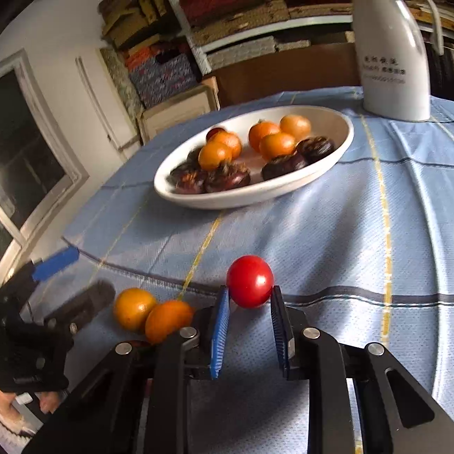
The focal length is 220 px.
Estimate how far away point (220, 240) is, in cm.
18.9
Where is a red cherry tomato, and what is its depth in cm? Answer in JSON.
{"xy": [249, 281], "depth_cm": 11.5}
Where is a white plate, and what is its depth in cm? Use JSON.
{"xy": [327, 122], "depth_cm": 24.6}
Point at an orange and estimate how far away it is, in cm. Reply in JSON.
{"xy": [170, 316], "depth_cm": 11.5}
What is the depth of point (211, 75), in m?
0.964
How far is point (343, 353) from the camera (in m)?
0.069
